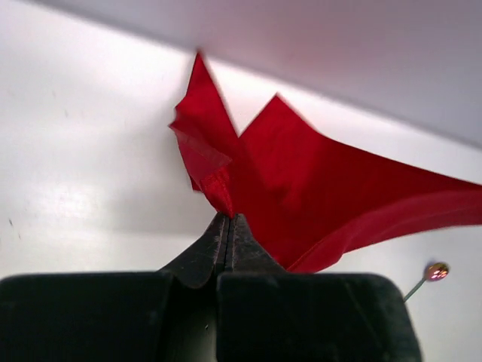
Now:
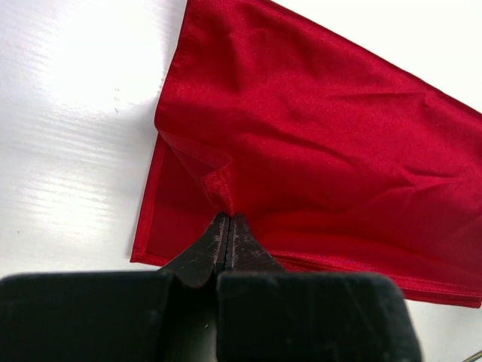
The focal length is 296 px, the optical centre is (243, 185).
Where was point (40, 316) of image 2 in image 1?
on the gripper
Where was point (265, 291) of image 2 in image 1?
on the gripper
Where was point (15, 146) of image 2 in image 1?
out of view
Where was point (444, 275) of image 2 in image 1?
out of view
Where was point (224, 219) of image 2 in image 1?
on the gripper
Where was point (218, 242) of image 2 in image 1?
on the gripper
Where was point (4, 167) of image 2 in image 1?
out of view
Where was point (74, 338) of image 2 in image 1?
on the gripper
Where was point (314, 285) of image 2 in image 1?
on the gripper
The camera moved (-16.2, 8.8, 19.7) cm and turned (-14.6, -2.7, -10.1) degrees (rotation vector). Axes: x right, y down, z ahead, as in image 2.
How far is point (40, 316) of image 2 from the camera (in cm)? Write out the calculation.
Same point in image 1: it moves with the camera, so can't triangulate
Depth ≈ 3.1 cm
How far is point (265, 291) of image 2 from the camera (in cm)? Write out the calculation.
Same point in image 1: it moves with the camera, so can't triangulate
Depth ≈ 3.2 cm
